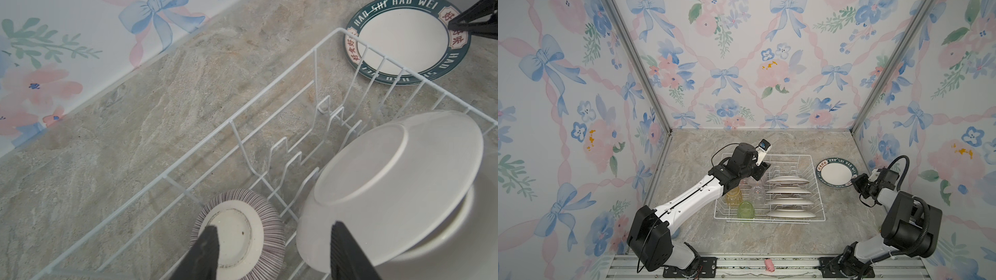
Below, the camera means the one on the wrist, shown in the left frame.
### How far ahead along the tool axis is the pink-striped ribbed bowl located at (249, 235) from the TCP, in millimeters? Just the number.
92

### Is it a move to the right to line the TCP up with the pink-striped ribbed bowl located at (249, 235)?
no

